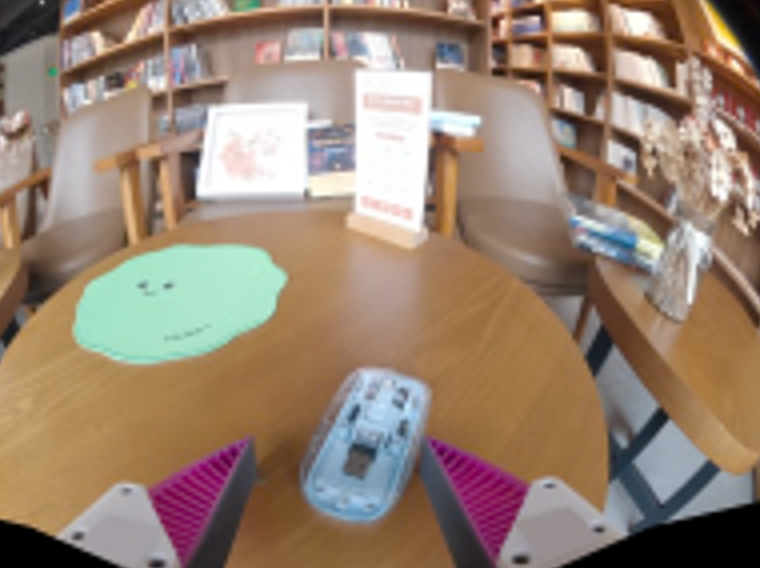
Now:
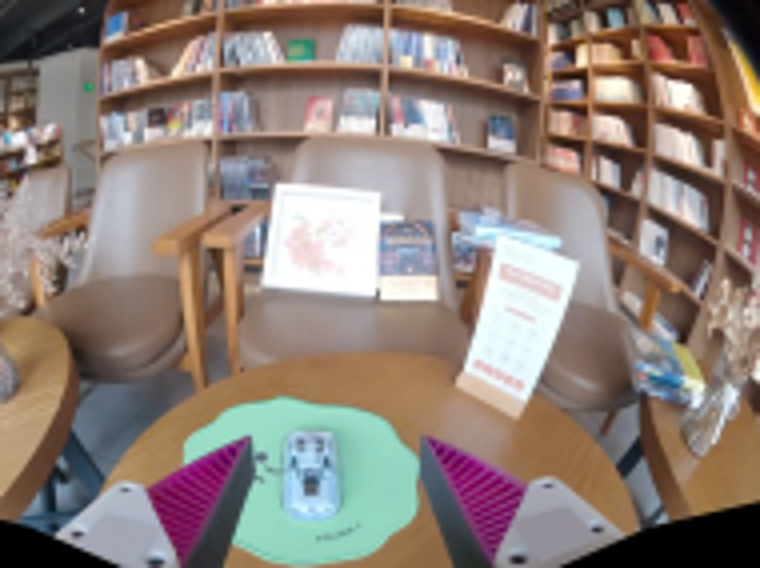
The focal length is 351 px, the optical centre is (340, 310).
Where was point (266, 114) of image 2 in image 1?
[216, 63]
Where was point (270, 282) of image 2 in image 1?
[205, 191]
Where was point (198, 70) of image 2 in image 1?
[149, 32]
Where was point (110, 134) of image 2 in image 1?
[71, 103]
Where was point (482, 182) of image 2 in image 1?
hidden
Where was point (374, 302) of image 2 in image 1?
[304, 199]
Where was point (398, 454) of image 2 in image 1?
[265, 272]
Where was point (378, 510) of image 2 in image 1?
[233, 313]
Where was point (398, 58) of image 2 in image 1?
out of view
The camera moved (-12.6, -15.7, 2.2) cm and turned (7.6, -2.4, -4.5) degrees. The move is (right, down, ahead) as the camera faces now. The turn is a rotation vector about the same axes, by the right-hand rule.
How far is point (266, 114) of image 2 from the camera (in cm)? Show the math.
In image 1: (216, 63)
Lens distortion: too large to triangulate
Depth by eye: about 188.4 cm
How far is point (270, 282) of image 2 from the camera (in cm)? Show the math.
In image 1: (205, 191)
Lens distortion: too large to triangulate
Depth by eye: about 91.0 cm
